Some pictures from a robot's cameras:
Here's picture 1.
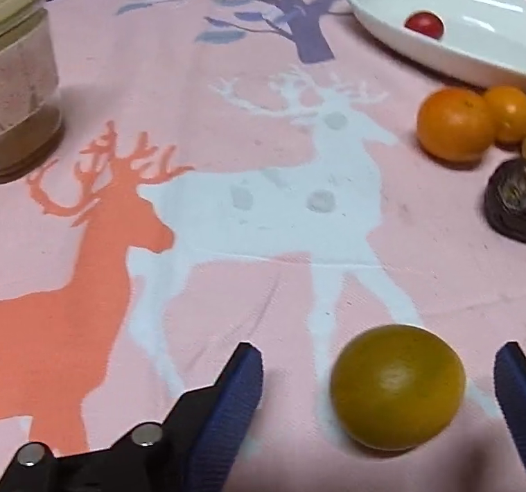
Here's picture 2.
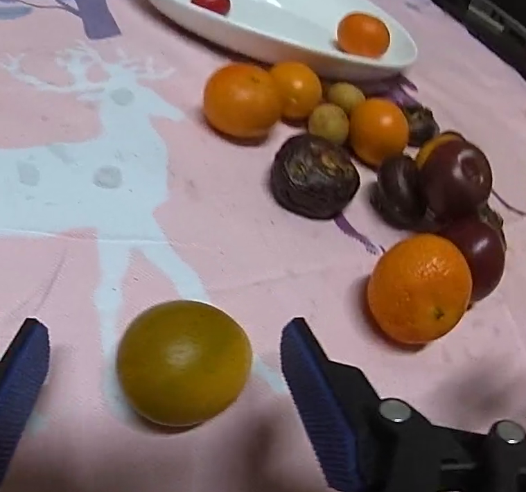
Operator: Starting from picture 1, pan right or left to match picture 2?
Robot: right
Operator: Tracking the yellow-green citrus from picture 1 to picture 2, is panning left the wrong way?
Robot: no
